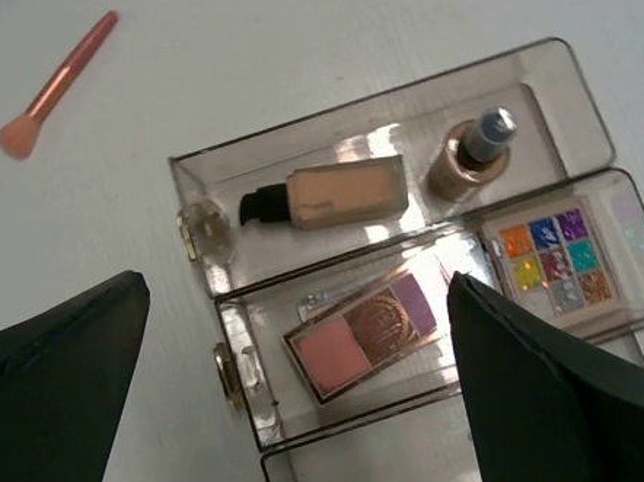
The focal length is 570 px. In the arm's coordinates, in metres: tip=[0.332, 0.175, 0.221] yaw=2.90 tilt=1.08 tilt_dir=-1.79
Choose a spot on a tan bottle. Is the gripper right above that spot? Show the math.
Tan bottle: pixel (367, 190)
Going straight down, the gripper lands at: (320, 312)
Error right in the image: about 0.027 m
Error up in the image: about 0.070 m
Image right, in the arm's axes = (cos(yaw), sin(yaw)) = (cos(2.90), sin(2.90)) = (-0.971, 0.239)
Image up, in the arm's axes = (-sin(yaw), cos(yaw)) = (-0.239, -0.971)
Move = error right * image right + error up * image up = 0.027 * (-0.971, 0.239) + 0.070 * (-0.239, -0.971) = (-0.043, -0.062) m
Goal = tip + move = (0.332, 0.175) + (-0.043, -0.062) = (0.289, 0.113) m
Length of the move = sqrt((-0.043)^2 + (-0.062)^2) = 0.075 m
Lined up (within 0.02 m)? 0.075 >= 0.02, so no
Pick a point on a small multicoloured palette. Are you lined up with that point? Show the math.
Small multicoloured palette: pixel (548, 255)
Going straight down, the gripper lands at: (320, 312)
Error right in the image: about 0.133 m
Error up in the image: about 0.034 m
Image right, in the arm's axes = (cos(yaw), sin(yaw)) = (cos(2.90), sin(2.90)) = (-0.971, 0.239)
Image up, in the arm's axes = (-sin(yaw), cos(yaw)) = (-0.239, -0.971)
Move = error right * image right + error up * image up = 0.133 * (-0.971, 0.239) + 0.034 * (-0.239, -0.971) = (-0.137, -0.001) m
Goal = tip + move = (0.332, 0.175) + (-0.137, -0.001) = (0.195, 0.174) m
Length of the move = sqrt((-0.137)^2 + (-0.001)^2) = 0.137 m
Lined up (within 0.02 m)? 0.137 >= 0.02, so no
